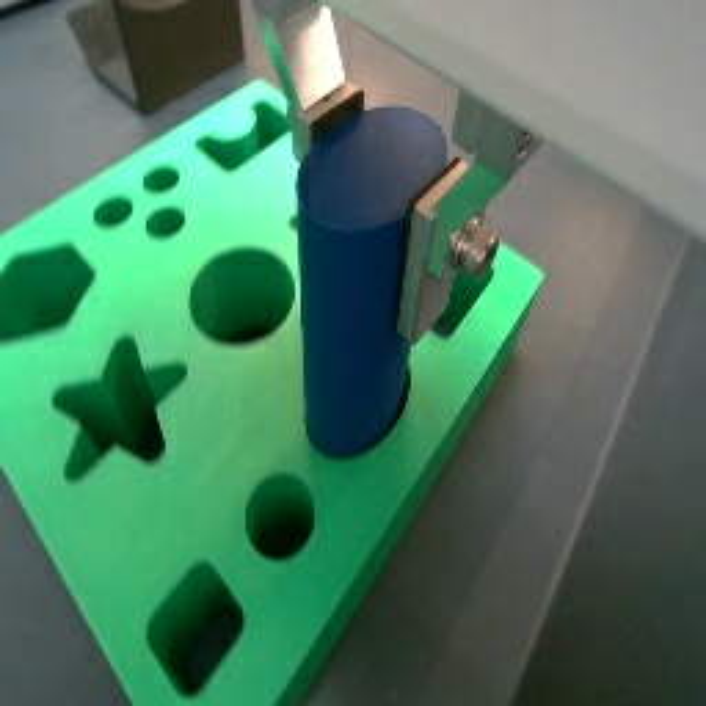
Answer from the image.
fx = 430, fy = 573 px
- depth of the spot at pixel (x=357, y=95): 13.5 cm.
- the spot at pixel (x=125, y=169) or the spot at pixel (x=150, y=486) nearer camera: The spot at pixel (x=150, y=486).
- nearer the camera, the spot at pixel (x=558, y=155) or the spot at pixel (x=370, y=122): The spot at pixel (x=370, y=122).
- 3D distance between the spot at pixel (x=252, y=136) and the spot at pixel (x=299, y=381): 16.2 cm.
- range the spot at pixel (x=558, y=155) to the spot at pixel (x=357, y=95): 32.0 cm.
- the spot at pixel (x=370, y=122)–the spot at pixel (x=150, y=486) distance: 13.0 cm.
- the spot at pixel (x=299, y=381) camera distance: 19.5 cm.
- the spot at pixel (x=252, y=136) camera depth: 29.4 cm.
